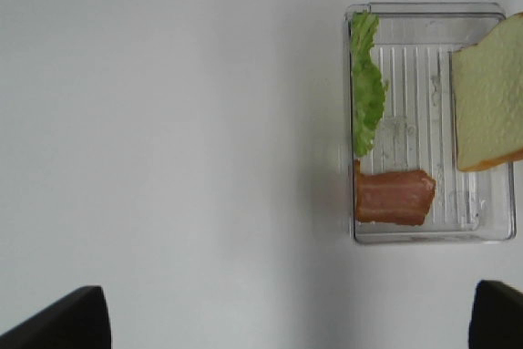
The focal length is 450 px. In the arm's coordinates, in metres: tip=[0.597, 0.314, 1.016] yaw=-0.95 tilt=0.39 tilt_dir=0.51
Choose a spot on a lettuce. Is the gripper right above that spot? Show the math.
Lettuce: at (369, 89)
Spot straight below the gripper: (268, 239)
Error right in the picture ≈ 0.088 m
Error up in the picture ≈ 0.136 m
Picture right, in the arm's axes = (cos(yaw), sin(yaw)) = (cos(-0.95), sin(-0.95)) = (0.582, -0.813)
Picture up, in the arm's axes = (-sin(yaw), cos(yaw)) = (0.813, 0.582)
Move = error right × picture right + error up × picture up = 0.088 × (0.582, -0.813) + 0.136 × (0.813, 0.582) = (0.162, 0.008) m
New position = tip + move = (0.597, 0.314) + (0.162, 0.008) = (0.759, 0.322) m
Length of the move = √(0.162² + 0.008²) = 0.162 m
Lined up (within 0.02 m)? 0.162 ≥ 0.02, so no
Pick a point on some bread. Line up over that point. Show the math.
Bread: at (519, 79)
Spot straight below the gripper: (268, 239)
Error right in the picture ≈ 0.176 m
Error up in the picture ≈ 0.124 m
Picture right, in the arm's axes = (cos(yaw), sin(yaw)) = (cos(-0.95), sin(-0.95)) = (0.582, -0.813)
Picture up, in the arm's axes = (-sin(yaw), cos(yaw)) = (0.813, 0.582)
Move = error right × picture right + error up × picture up = 0.176 × (0.582, -0.813) + 0.124 × (0.813, 0.582) = (0.203, -0.071) m
New position = tip + move = (0.597, 0.314) + (0.203, -0.071) = (0.800, 0.243) m
Length of the move = √(0.203² + (-0.071)²) = 0.215 m
Lined up before moving (within 0.02 m)? 0.215 ≥ 0.02, so no
